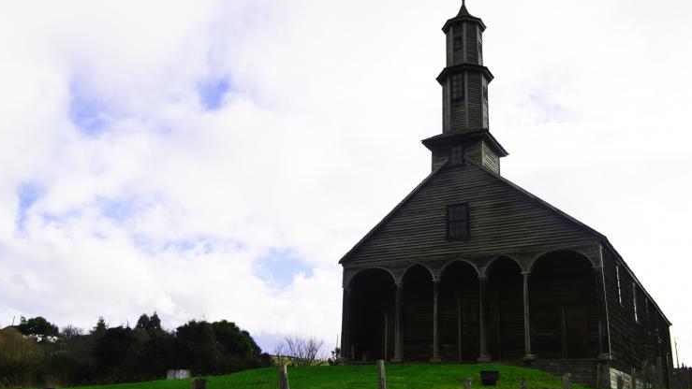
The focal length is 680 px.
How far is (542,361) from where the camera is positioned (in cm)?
2668

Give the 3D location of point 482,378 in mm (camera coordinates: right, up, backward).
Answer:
(4131, -5555, -20406)

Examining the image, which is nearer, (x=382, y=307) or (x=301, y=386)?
(x=301, y=386)

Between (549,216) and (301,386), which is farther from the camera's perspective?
(549,216)

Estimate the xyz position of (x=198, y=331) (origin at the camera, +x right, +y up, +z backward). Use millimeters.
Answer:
(-9855, -9205, -45756)

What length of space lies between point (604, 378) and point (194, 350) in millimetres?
27944

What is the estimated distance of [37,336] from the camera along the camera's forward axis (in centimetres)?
7997

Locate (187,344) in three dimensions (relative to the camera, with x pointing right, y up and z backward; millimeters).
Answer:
(-10346, -9835, -44650)

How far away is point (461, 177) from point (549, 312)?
7.31 metres

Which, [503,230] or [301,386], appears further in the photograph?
[503,230]

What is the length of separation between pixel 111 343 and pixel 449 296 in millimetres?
25045

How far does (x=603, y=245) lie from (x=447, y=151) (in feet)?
33.4

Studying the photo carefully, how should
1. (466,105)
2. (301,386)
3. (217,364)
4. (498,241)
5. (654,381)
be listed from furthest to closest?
(217,364), (466,105), (498,241), (654,381), (301,386)

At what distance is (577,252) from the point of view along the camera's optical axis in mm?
26971

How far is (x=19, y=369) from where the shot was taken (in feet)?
123

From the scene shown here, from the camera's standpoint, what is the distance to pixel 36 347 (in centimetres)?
5763

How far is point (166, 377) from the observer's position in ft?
142

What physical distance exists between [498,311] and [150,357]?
24576 mm

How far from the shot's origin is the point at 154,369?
4302cm

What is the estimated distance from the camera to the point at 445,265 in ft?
98.7

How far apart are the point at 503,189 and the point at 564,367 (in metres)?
8.10

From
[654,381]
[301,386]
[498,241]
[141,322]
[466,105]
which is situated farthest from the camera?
[141,322]

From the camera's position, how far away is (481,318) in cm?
2866
